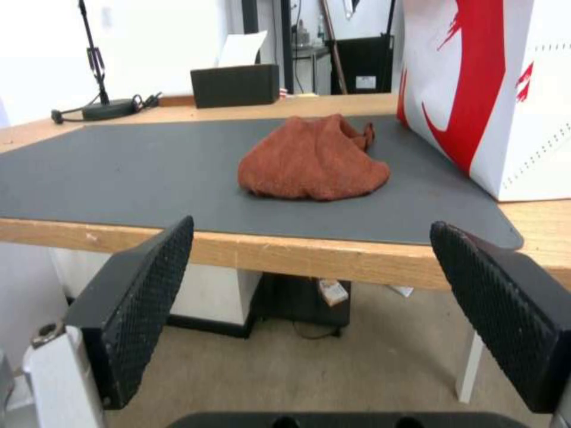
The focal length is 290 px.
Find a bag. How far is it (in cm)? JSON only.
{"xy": [485, 93], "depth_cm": 26.3}
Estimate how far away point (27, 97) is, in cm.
117.5
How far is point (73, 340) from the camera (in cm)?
6.7
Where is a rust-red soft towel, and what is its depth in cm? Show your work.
Position in the image: (316, 159)
Opposite edges: (240, 162), (367, 155)
Size in pixels = √((367 − 240)² + (162 − 155)²) = 127 px
Physical size ≈ 13.2 cm
Depth = focal length × physical size / size in pixels = 290 × 13.2 / 127 = 30.1 cm
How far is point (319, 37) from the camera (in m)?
2.408
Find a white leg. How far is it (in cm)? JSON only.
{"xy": [464, 391], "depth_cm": 92.7}
